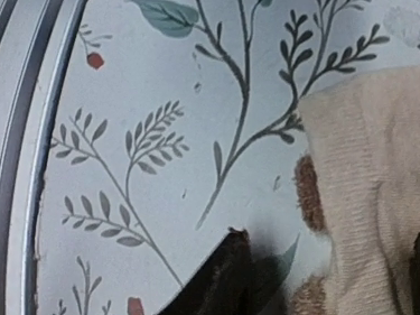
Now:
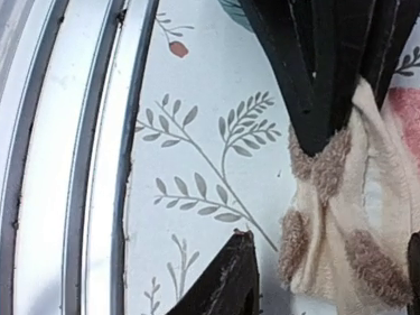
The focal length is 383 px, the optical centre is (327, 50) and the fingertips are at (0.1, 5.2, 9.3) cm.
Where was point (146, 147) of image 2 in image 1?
[58, 164]
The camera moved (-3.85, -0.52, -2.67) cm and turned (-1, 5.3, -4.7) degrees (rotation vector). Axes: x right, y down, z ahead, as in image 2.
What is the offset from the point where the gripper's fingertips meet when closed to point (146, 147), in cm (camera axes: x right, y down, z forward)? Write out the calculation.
Match in image 1: (58, 164)
Lens distortion: too large to triangulate
Estimated depth: about 12.0 cm
Right of the camera: about -6.3 cm
Down from the camera: about 3.4 cm
From the fingertips = (right, down, depth) - fingertips = (-6.3, 3.4, 12.0) - (0.1, 5.2, 9.3) = (-6.4, -1.8, 2.7) cm
Between the fingers? no
